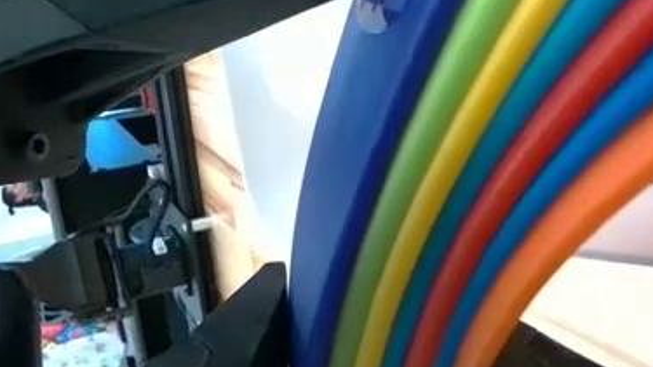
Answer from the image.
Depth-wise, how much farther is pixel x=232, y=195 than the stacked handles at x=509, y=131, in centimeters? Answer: ~41.9 centimetres
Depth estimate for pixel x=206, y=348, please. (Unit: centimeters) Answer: ~6.8 centimetres
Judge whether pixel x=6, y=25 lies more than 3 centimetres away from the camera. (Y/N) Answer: Y
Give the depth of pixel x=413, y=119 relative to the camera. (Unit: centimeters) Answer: ~6.4 centimetres
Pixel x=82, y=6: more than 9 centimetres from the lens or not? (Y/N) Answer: N
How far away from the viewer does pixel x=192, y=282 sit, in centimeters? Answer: ~58.2 centimetres
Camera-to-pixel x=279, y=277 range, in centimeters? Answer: ~9.6 centimetres
